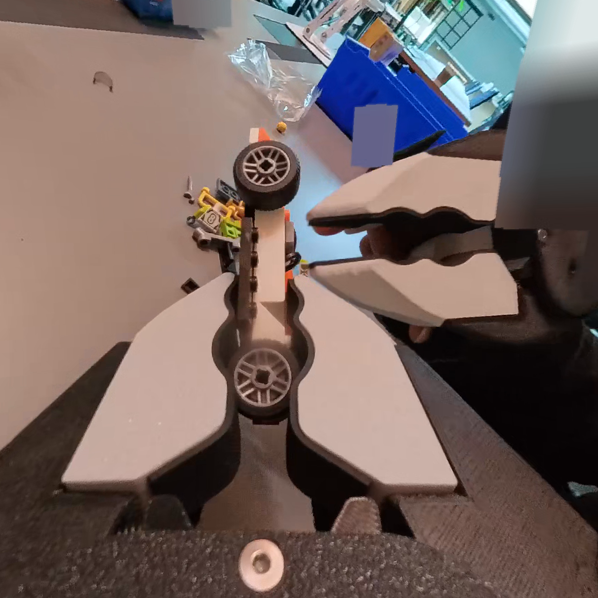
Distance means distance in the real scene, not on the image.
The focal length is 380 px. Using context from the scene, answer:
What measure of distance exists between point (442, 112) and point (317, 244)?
3.330ft

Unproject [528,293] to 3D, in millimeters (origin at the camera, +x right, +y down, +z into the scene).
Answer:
(99, -2, 174)

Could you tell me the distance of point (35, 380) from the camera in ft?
0.466

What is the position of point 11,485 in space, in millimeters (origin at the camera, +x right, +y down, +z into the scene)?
(-47, 30, 57)

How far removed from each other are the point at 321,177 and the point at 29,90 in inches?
12.35

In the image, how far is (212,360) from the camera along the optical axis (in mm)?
87

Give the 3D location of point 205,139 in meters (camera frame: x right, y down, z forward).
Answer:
(-0.087, -0.146, 0.339)

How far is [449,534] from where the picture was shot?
0.058m

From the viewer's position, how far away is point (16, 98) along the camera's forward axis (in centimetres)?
21.9

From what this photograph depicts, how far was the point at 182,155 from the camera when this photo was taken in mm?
301

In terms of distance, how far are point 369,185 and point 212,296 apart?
7.6cm

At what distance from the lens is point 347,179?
21.12 inches

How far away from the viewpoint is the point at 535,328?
0.565 feet

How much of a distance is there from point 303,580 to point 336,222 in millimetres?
116

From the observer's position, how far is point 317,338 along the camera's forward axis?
9.7 cm

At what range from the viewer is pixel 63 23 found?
296 mm
